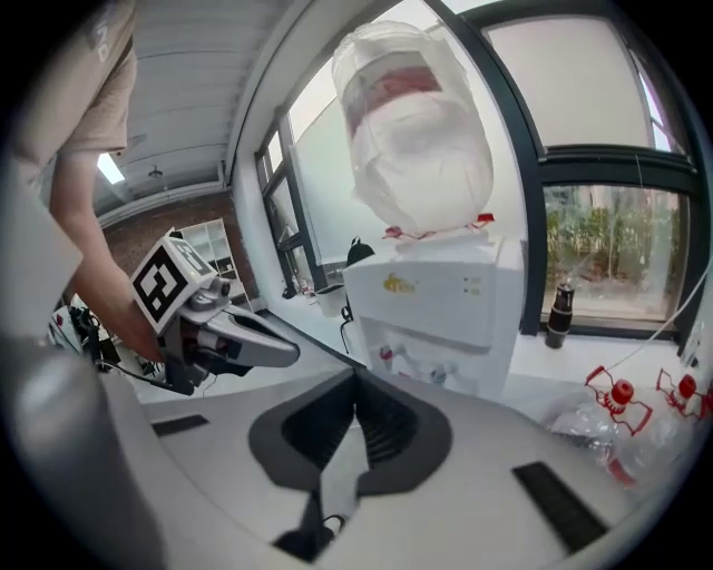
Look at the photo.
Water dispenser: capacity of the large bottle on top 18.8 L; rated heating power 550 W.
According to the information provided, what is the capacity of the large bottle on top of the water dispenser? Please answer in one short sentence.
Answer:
The capacity of the large bottle is 18.8 L.
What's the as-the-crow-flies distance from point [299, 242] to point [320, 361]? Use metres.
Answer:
~1.28 m
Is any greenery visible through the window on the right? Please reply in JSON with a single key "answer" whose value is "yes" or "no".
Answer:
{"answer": "yes"}
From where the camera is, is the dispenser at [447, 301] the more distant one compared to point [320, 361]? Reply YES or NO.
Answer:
NO
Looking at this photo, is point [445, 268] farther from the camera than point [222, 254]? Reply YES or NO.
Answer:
NO
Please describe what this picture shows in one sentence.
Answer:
A wide-angle view over a gripper shows a white water dispenser topped with a large plastic-wrapped bottle beside dark-framed windows, with a person at the left holding a device that bears black-and-white markers.
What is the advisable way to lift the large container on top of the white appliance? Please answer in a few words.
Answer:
Firmly, with both hands, keeping it upright.
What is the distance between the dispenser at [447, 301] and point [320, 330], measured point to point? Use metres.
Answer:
~1.39 m
